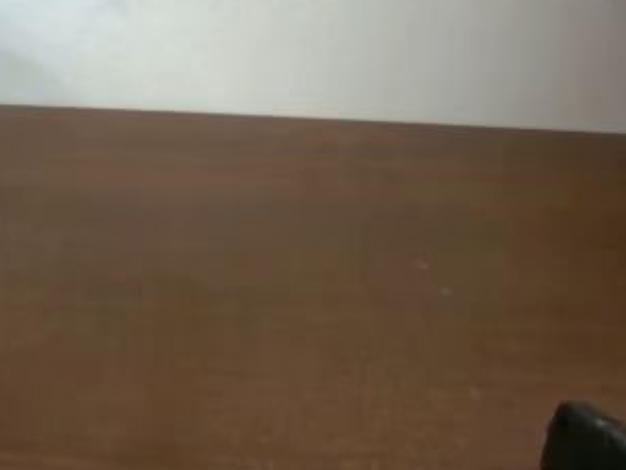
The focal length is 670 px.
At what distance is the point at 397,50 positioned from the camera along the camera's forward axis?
0.61m

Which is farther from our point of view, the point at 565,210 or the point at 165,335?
the point at 565,210

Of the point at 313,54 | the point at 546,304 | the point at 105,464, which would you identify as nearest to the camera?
the point at 105,464

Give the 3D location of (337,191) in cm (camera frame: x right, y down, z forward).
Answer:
(1.7, -3.3, 51.8)

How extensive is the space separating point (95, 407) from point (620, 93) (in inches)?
22.22

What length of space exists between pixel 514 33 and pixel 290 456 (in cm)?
45.9

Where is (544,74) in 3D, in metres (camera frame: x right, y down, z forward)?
(0.208, -0.148, 0.642)

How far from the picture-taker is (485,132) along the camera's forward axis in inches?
25.59

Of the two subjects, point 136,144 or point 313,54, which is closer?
point 136,144

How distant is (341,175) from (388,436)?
0.857ft

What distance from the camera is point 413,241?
0.47 m

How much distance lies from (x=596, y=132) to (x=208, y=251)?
0.43 m

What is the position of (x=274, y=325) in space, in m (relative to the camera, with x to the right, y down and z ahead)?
(-0.023, 0.050, 0.377)

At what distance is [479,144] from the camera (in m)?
0.62

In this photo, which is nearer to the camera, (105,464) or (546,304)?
(105,464)

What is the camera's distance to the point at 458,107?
65.0cm

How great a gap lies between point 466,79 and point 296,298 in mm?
333

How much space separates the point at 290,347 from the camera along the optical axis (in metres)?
0.36

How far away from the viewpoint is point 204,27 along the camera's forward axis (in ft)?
1.89

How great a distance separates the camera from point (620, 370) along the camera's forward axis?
0.39 meters

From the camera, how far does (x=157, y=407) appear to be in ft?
1.03

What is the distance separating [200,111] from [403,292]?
0.974ft

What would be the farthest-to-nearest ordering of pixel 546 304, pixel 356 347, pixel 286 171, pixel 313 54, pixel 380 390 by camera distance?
pixel 313 54, pixel 286 171, pixel 546 304, pixel 356 347, pixel 380 390
